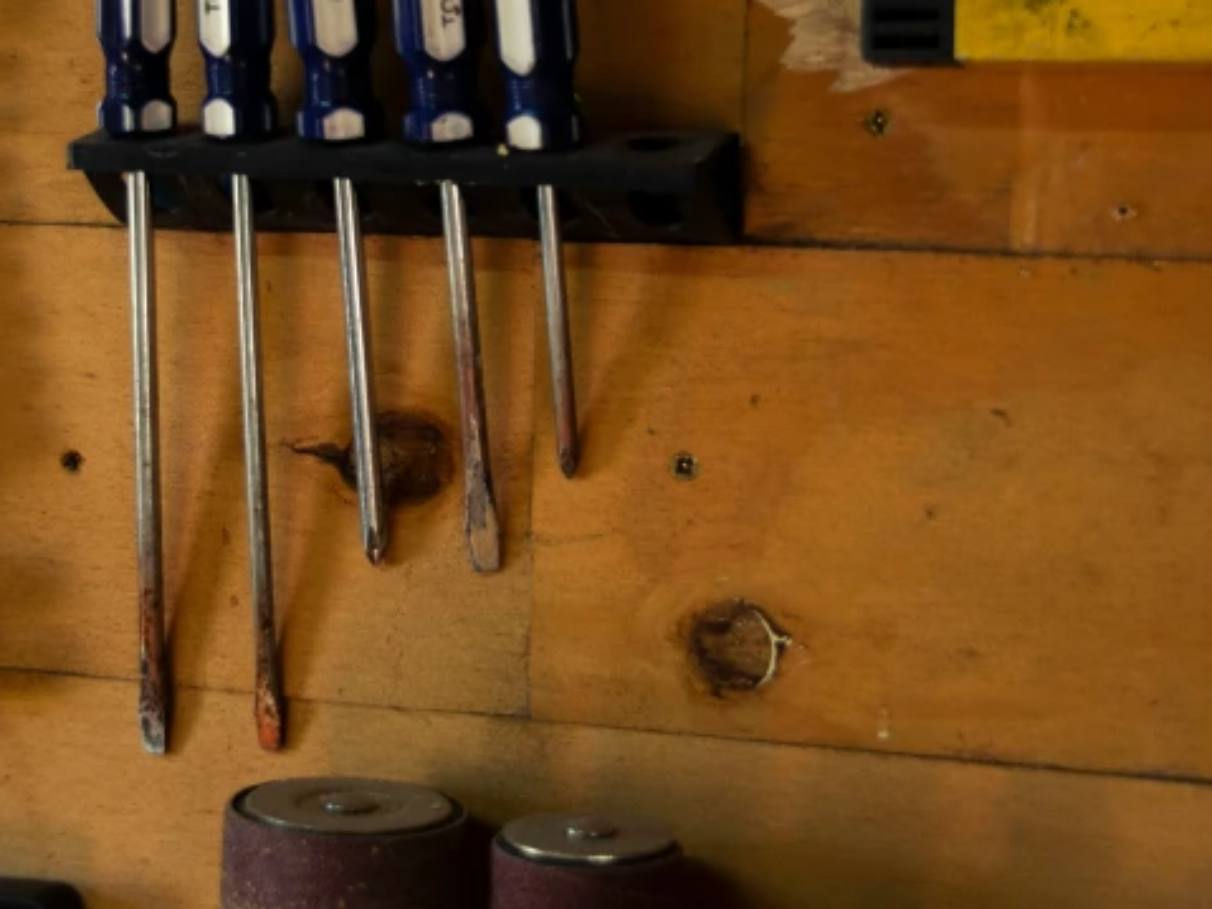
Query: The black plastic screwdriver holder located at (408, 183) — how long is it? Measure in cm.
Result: 17.2 cm
